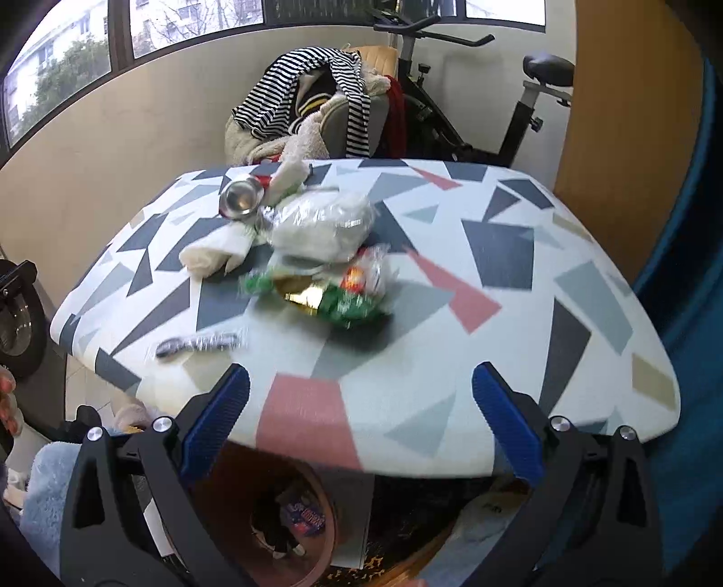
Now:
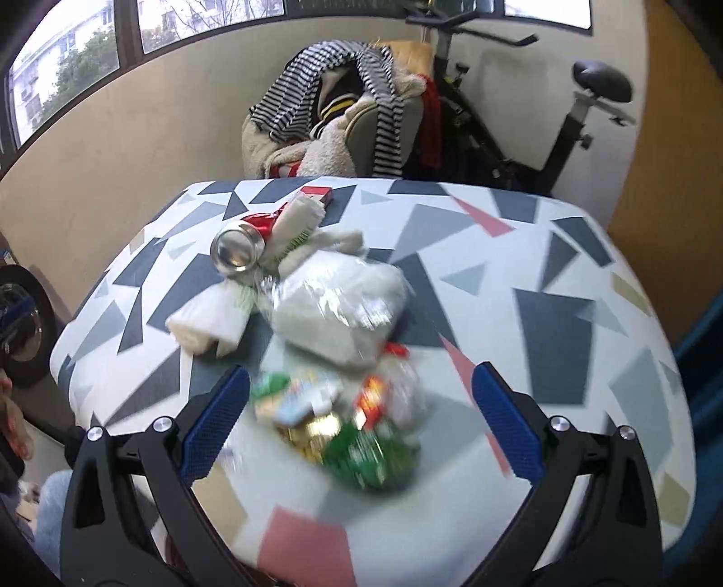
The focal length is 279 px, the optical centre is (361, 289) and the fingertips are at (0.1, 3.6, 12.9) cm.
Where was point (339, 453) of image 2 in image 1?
[329, 307]
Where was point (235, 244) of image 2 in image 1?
[243, 189]
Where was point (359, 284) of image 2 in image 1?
[338, 204]
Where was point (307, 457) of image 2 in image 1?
[305, 311]
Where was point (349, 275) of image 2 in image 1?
[331, 199]
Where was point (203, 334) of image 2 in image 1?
[216, 252]
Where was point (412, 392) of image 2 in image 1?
[383, 270]
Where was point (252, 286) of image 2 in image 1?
[253, 225]
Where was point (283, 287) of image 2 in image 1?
[281, 213]
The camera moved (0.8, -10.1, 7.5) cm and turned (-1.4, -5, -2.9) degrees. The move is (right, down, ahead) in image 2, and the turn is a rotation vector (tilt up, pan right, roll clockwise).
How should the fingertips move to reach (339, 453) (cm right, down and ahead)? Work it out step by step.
Match in image 1: (329, 307)
Lens distortion: too large to triangulate
Depth ≈ 16.1 cm
Right of the camera ≈ -1.5 cm
Down from the camera ≈ 10.8 cm
Offset = (right, down, depth) − fingertips = (-1.5, 10.8, 16.1) − (0.1, 3.6, 12.9) = (-1.6, 7.2, 3.2) cm
Between the fingers? no
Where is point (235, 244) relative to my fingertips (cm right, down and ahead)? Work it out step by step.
Match in image 1: (243, 189)
Lens distortion: too large to triangulate
Depth ≈ 27.1 cm
Right of the camera ≈ -13.4 cm
Down from the camera ≈ -4.8 cm
Offset = (right, down, depth) − fingertips = (-13.4, -4.8, 27.1) − (0.1, 3.6, 12.9) = (-13.5, -8.4, 14.2) cm
Between the fingers? no
